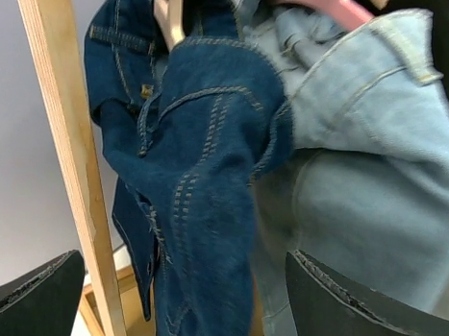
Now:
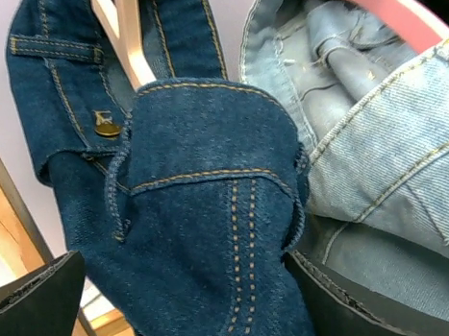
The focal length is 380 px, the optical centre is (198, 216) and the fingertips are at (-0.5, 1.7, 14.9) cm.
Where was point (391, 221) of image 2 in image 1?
[341, 139]
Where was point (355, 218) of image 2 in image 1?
[317, 142]
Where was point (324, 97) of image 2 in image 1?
[291, 75]
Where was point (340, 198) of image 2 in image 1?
[308, 128]
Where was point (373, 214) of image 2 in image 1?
[329, 137]
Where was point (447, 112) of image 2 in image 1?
[372, 61]
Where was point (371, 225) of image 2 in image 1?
[328, 147]
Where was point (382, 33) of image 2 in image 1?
[332, 31]
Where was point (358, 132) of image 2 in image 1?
[318, 79]
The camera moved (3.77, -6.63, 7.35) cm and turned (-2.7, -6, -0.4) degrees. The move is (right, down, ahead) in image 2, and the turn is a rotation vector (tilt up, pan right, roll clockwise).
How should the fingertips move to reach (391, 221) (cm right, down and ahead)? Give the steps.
Match in image 1: (341, 139)
Lens distortion: small
Corrected for the turn = (341, 139) rotated by (2.7, 6, 0.4) degrees = (391, 117)
Disparity in y = 117 - 221 = -104 px
Pixels from centre = 117 - 216 = -99 px
Depth = (focal length * move down - pixels from centre * move ahead) / disparity = (380 * (-6.63) - (-99) * 7.35) / (-104) = (-2519.4 - (-727.65)) / (-104) = -1791.75 / (-104) = 17.2 cm
Right of the camera ≈ 8.9 cm
Down from the camera ≈ 0.2 cm
Offset = (right, down, depth) - fingertips = (8.9, 0.2, 17.2) - (-0.5, 1.7, 14.9) = (9.4, -1.5, 2.3) cm
If I closed now, would that point be between the fingertips? no
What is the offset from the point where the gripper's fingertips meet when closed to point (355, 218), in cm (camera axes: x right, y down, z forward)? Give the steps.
Match in image 1: (317, 142)
Lens distortion: small
Corrected for the turn = (317, 142) rotated by (2.7, 6, 0.4) degrees = (365, 121)
Disparity in y = 121 - 218 = -97 px
Pixels from centre = 121 - 216 = -95 px
Depth = (focal length * move down - pixels from centre * move ahead) / disparity = (380 * (-6.63) - (-95) * 7.35) / (-97) = (-2519.4 - (-698.25)) / (-97) = -1821.15 / (-97) = 18.8 cm
Right of the camera = (x - centre x) * depth / focal length = (355 - 198) * 18.8 / 380 = 7.8 cm
Down from the camera = (y - centre y) * depth / focal length = (218 - 216) * 18.8 / 380 = 0.1 cm
Offset = (right, down, depth) - fingertips = (7.8, 0.1, 18.8) - (-0.5, 1.7, 14.9) = (8.3, -1.6, 3.9) cm
If I closed now, would that point be between the fingertips? no
